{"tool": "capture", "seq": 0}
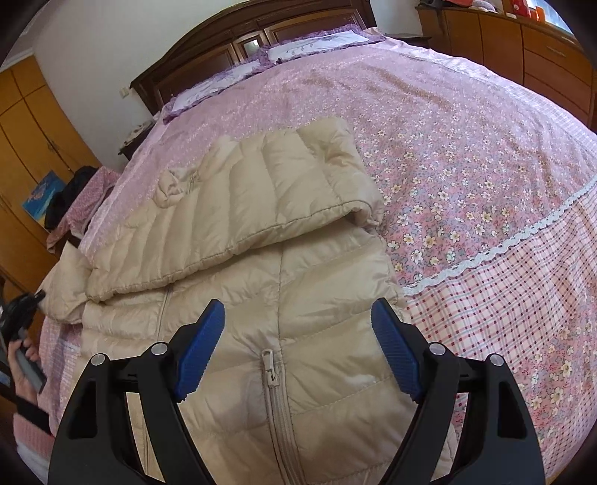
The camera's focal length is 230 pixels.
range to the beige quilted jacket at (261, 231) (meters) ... 0.17
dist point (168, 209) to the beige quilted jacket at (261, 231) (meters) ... 0.20
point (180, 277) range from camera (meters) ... 0.20
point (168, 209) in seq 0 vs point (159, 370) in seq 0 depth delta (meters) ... 0.23
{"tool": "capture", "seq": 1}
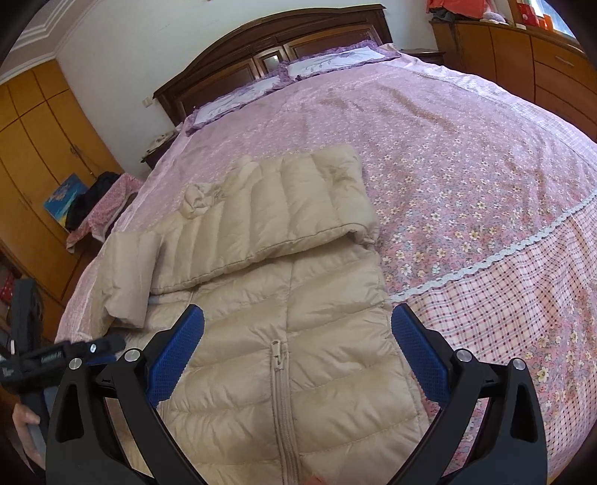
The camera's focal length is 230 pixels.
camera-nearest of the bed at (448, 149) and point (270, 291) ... point (270, 291)
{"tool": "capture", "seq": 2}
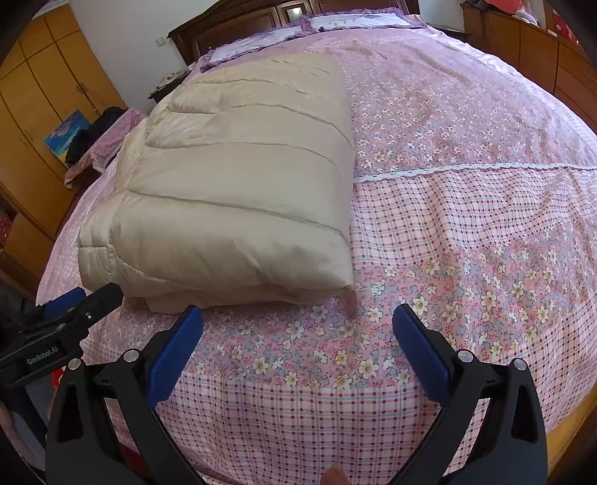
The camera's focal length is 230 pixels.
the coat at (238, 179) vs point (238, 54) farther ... point (238, 54)
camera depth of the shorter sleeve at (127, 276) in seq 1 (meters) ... 0.24
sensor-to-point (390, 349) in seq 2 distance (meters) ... 0.12
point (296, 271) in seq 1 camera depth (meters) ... 0.20
